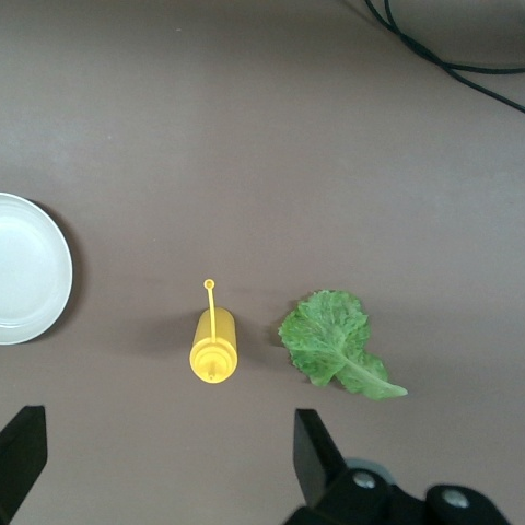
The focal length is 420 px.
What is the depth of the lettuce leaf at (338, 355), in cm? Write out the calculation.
Physical span ≈ 13.6 cm
Edge pixels: (308, 297), (357, 392)
Span in pixels = √((357 - 308)² + (392 - 297)²) = 107 px
Depth = focal length × physical span / span in pixels = 420 × 13.6 / 107 = 53.4 cm
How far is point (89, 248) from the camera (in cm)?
55.8
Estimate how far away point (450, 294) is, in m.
0.539
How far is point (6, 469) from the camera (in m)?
0.119
